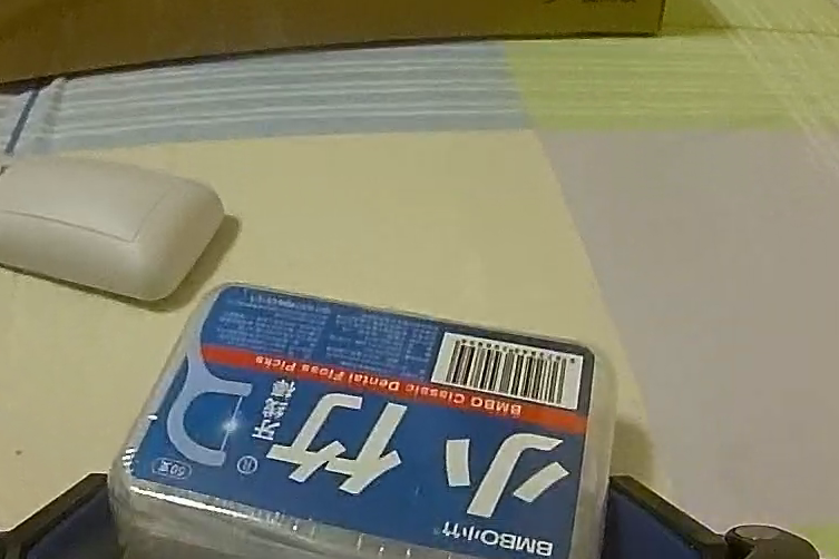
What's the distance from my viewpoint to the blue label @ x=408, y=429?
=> 5.0 inches.
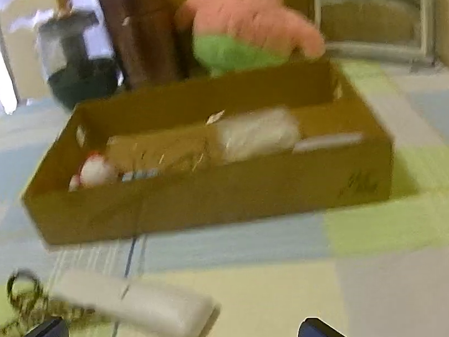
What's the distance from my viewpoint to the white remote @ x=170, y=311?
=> 11.4 inches.
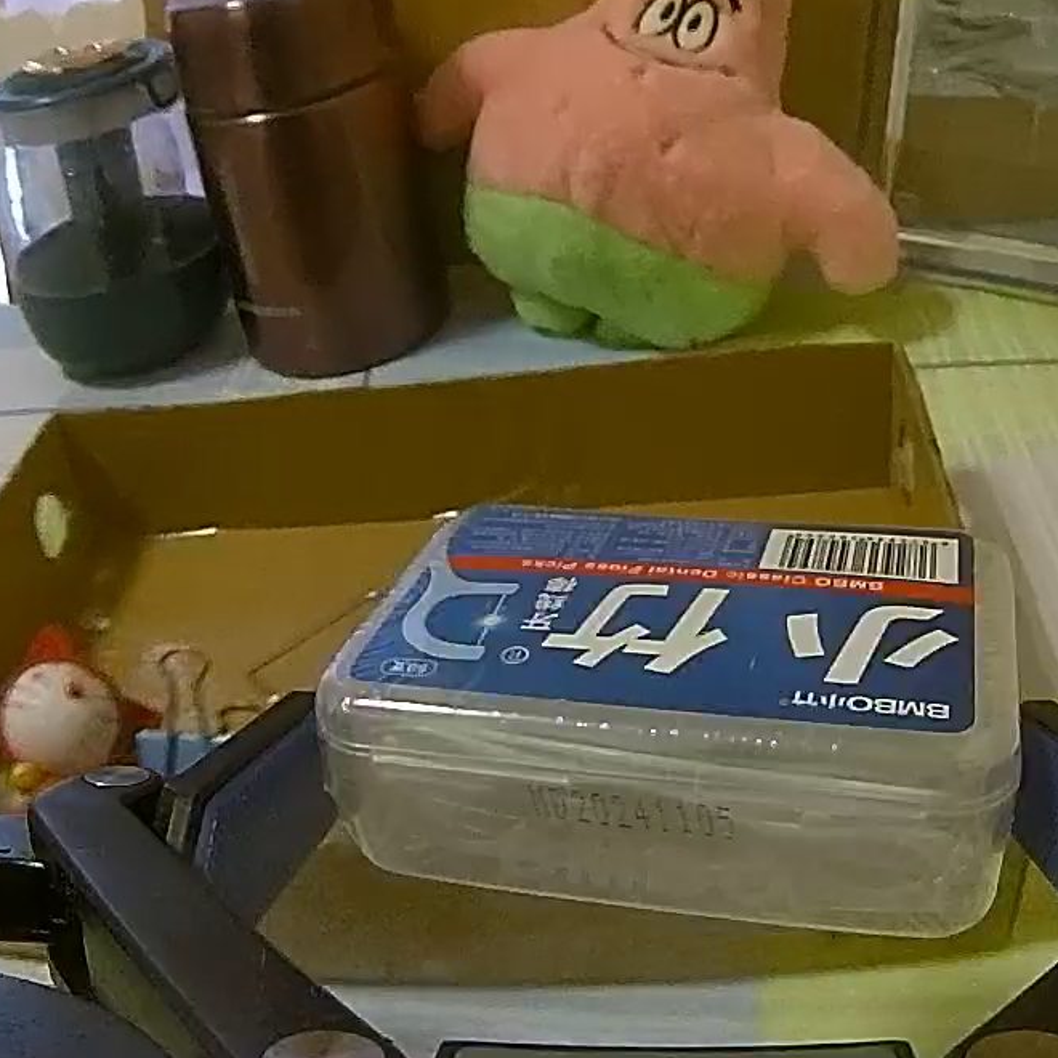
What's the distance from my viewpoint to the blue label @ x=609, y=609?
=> 5.1 inches.
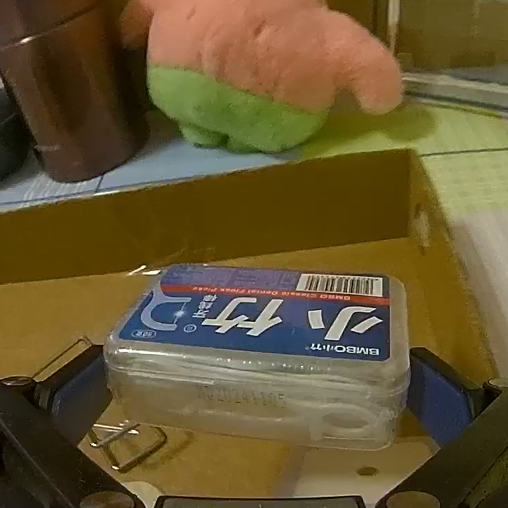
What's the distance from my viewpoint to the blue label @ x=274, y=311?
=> 5.0 inches.
